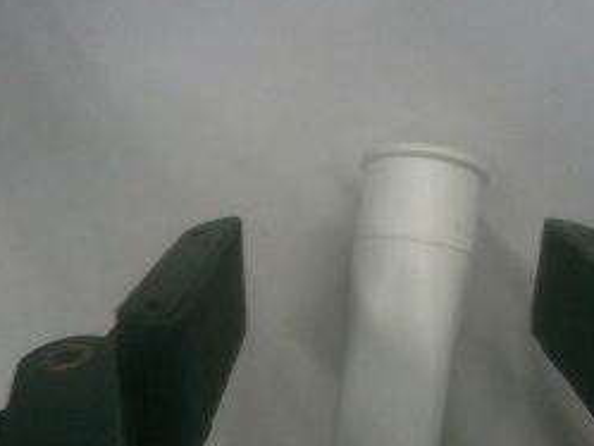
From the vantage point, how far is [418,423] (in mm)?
89

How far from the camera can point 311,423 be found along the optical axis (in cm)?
11.4

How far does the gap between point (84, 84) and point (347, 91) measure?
0.241 ft

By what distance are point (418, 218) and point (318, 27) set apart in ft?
0.227

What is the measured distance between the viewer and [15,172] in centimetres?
14.5

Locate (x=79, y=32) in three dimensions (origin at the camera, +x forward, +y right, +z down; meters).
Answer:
(0.153, -0.062, -0.055)

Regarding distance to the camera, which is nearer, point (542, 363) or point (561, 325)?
point (561, 325)

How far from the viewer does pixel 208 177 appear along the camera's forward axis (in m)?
0.133

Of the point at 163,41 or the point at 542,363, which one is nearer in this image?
the point at 542,363

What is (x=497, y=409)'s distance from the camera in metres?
0.106

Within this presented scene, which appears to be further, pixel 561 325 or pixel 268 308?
pixel 268 308

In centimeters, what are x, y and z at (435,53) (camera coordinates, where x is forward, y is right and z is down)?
(13.0, 3.6, -4.3)

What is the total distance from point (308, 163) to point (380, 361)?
0.181 ft

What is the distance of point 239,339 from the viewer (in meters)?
0.106

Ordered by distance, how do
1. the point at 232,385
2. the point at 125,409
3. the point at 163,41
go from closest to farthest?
1. the point at 125,409
2. the point at 232,385
3. the point at 163,41

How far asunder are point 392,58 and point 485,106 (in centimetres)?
2.7

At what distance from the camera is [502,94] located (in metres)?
0.123

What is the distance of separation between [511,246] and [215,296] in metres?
0.070

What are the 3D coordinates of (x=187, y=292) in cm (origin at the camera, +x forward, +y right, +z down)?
(7.1, -1.4, 0.9)

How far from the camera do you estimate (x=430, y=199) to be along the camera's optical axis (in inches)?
3.77

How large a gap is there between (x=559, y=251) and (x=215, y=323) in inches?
2.23

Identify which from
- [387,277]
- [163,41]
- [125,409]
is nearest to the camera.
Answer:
[125,409]

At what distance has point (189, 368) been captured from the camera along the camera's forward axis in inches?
2.62
